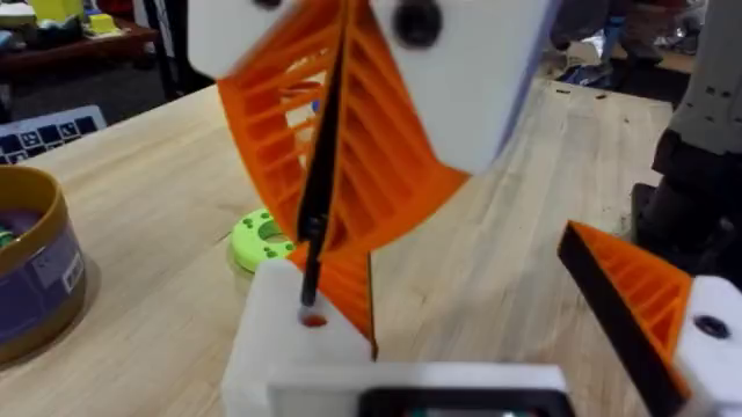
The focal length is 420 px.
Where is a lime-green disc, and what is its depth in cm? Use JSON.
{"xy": [261, 236], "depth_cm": 42.1}
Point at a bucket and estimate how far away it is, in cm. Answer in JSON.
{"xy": [28, 278], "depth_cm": 28.4}
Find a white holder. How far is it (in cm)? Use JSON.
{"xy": [284, 346], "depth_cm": 11.2}
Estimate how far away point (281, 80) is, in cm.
13.8
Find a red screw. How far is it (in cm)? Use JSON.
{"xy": [310, 317], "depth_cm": 11.1}
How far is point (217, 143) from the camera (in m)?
0.597
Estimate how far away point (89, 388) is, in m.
0.296
